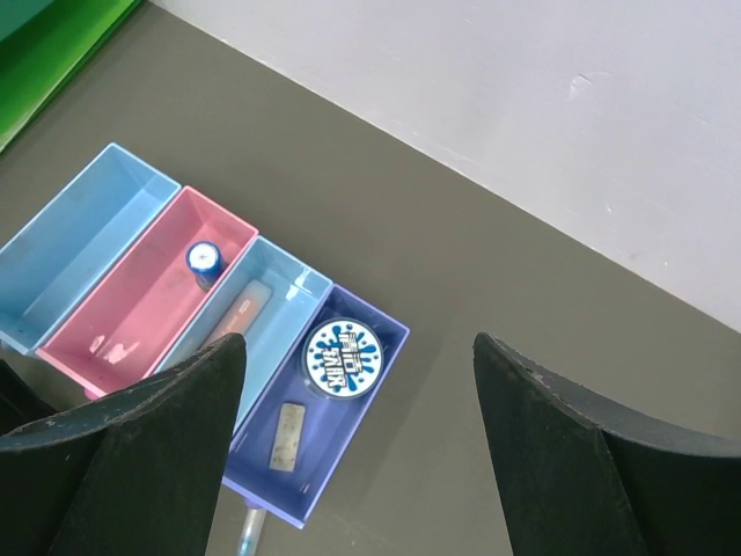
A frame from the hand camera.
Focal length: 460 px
Question: Does the purple bin at pixel (290, 495) sit on the left-hand side of the gripper in this picture?
Answer: yes

Question: With 0.05m more along my pointing direction, would I still be short of the purple bin at pixel (290, 495)?
Answer: no

Question: sideways offset the pink bin at pixel (114, 341) vs gripper
[m] No need to be exact.
Answer: left by 0.22

Question: What is the distance between the camera and the pink bin at pixel (114, 341) (m)? No need to be exact. Digits only.
Answer: 0.39

